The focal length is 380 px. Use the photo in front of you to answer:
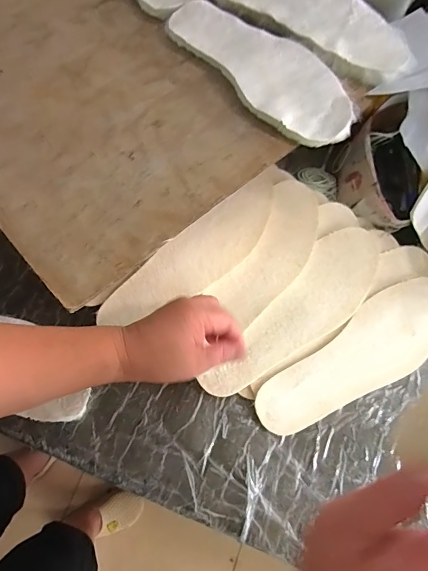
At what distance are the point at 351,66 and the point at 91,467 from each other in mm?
519

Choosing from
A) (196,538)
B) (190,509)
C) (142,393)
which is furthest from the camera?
(196,538)

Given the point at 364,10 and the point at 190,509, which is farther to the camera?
the point at 364,10

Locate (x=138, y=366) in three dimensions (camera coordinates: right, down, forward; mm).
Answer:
(-67, 73, 328)

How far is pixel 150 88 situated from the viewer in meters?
0.478

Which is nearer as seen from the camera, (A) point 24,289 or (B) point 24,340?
(B) point 24,340

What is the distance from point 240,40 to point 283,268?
26.9 centimetres

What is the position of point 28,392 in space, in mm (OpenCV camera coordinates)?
(-159, 93, 310)

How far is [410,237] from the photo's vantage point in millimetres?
504

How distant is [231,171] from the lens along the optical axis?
1.350 feet

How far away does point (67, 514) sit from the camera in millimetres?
1031

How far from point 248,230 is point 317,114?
0.136m

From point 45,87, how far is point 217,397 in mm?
435

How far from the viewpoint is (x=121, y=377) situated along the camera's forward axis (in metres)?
0.329

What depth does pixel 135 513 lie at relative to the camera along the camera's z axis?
1.009m

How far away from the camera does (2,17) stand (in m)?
0.560

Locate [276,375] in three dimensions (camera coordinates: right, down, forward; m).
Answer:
(0.071, 0.107, 0.437)

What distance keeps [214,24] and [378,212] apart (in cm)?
30.7

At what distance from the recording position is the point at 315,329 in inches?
17.90

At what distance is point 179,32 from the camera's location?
497 mm

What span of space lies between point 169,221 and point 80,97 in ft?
0.740

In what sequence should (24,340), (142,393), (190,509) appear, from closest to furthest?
(24,340)
(190,509)
(142,393)

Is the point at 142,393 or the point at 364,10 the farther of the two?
the point at 364,10
